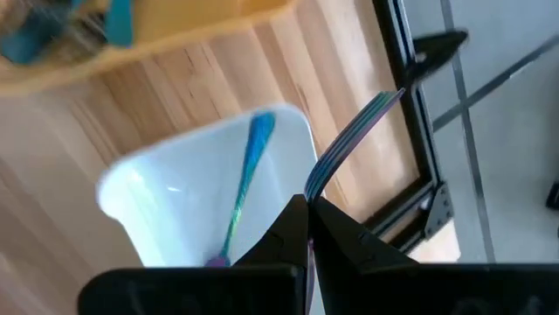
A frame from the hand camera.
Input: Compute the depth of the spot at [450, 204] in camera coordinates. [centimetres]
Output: 38.8 centimetres
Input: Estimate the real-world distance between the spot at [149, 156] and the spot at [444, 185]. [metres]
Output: 0.356 metres
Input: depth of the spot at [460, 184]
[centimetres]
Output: 186.6 centimetres
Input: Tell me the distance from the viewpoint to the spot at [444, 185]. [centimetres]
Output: 37.5 centimetres
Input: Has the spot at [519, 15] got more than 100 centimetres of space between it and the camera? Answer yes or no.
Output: yes
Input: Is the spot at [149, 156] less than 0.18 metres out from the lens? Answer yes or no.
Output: no
